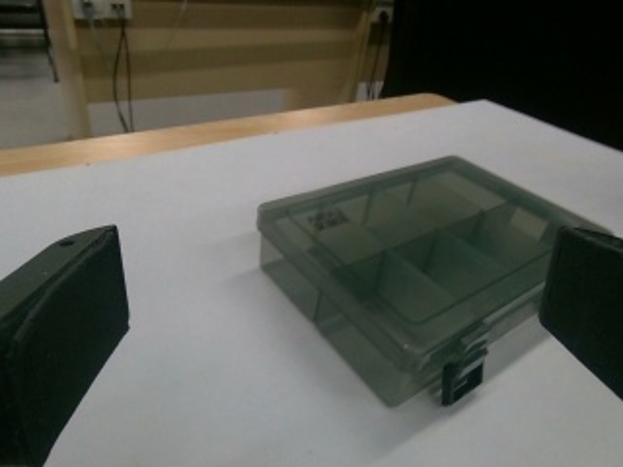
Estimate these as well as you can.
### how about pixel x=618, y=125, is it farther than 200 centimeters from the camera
No

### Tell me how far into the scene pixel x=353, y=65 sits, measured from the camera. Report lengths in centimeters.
Approximately 183.4 centimeters

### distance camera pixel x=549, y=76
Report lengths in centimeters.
Approximately 112.6 centimeters

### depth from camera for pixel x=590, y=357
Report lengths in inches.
Approximately 3.4 inches

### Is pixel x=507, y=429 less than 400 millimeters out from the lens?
Yes

